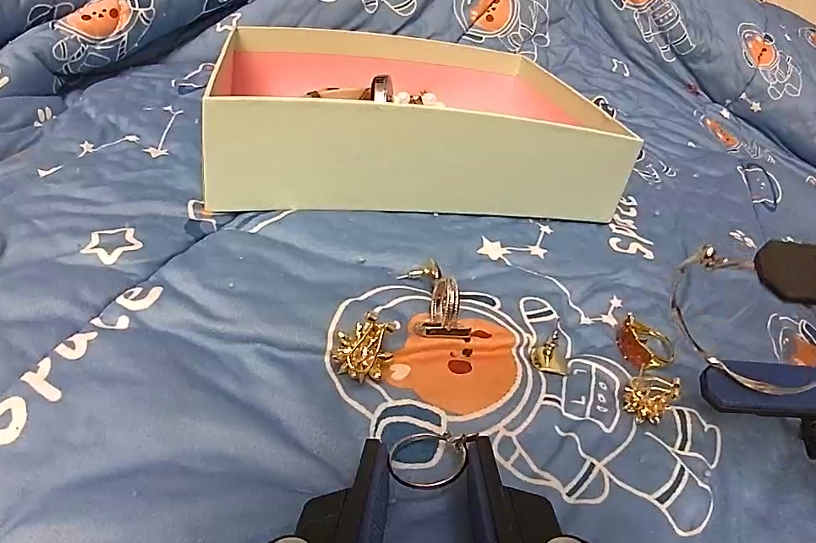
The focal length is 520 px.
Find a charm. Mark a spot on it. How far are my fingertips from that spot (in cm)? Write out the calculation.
Where the fingertips would meet: pixel (430, 454), depth ≈ 13.1 cm
Charm: pixel (358, 358), depth ≈ 14.8 cm
Ahead = object depth − fingertip depth = 14.8 − 13.1 = 1.7 cm
Right of the fingertips ≈ -2.1 cm
Down from the fingertips ≈ -2.4 cm
Straight-line distance = √(ahead² + right² + down²) = √(1.7² + (-2.1)² + (-2.4)²) = 3.6 cm
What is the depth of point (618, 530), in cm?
11.7
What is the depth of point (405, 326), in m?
0.166
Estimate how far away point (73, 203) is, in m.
0.171
